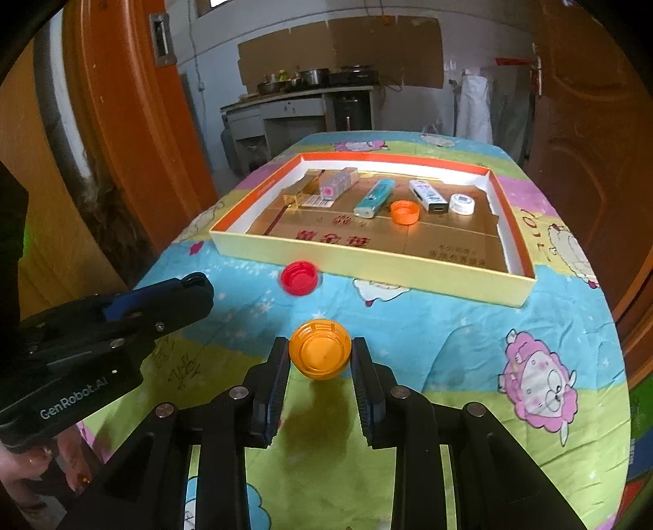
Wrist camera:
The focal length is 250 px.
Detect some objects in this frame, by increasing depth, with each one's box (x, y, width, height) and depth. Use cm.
shallow cardboard box: [210, 152, 325, 155]; 14.8 cm
red bottle cap: [280, 261, 38, 35]; 21.2 cm
brown cardboard sheet: [248, 172, 258, 100]; 21.7 cm
shallow cardboard box: [268, 171, 230, 65]; 23.4 cm
white bottle cap: [449, 194, 26, 21]; 24.1 cm
teal lighter: [353, 179, 42, 40]; 25.1 cm
pink small box: [320, 168, 39, 33]; 28.4 cm
white plastic bag: [456, 75, 37, 69]; 99.3 cm
black cooking pot: [300, 68, 29, 20]; 135.5 cm
gray cabinet: [221, 86, 163, 91]; 165.5 cm

